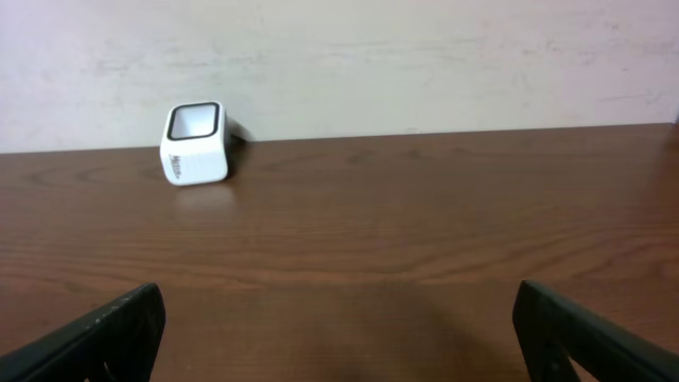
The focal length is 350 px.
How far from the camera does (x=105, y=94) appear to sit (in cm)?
57.3

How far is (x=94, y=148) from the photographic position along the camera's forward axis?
0.62m

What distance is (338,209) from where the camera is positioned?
416 mm

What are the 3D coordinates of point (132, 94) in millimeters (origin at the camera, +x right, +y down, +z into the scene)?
(-342, -158, 572)

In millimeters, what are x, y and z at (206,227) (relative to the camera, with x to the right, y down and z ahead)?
(-152, 45, 401)

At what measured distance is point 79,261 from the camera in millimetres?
364

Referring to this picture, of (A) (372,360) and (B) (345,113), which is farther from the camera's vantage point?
(B) (345,113)

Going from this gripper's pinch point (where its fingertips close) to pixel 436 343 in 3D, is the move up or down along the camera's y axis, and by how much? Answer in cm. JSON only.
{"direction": "down", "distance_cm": 8.1}

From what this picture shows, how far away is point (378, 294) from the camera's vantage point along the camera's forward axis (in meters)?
0.30

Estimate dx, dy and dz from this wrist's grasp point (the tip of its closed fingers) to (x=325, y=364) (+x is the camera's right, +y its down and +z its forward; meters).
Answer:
(-0.008, 0.093, 0.156)

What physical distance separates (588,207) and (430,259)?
21.0cm

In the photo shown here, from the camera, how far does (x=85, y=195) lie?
483mm

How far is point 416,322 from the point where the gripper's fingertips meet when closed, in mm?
204

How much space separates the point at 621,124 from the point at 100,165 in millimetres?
884

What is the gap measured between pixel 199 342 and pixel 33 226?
32.0cm

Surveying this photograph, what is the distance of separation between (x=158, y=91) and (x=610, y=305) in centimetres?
64.9

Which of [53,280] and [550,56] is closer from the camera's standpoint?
[53,280]

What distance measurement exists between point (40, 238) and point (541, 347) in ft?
1.68

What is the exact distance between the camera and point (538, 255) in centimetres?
33.0

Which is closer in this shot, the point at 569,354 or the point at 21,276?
the point at 569,354

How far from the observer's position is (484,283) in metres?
0.30

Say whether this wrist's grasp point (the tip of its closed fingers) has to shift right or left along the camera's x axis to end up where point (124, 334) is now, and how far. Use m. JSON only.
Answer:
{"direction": "left", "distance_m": 0.045}

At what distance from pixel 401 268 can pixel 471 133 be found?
0.35 meters

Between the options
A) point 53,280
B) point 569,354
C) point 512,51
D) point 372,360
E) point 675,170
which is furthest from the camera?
point 512,51

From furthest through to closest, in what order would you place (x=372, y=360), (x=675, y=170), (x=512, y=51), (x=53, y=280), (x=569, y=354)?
(x=512, y=51)
(x=675, y=170)
(x=53, y=280)
(x=372, y=360)
(x=569, y=354)

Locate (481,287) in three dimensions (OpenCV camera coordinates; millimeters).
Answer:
(127, 86, 301)

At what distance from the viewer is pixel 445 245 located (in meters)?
0.35
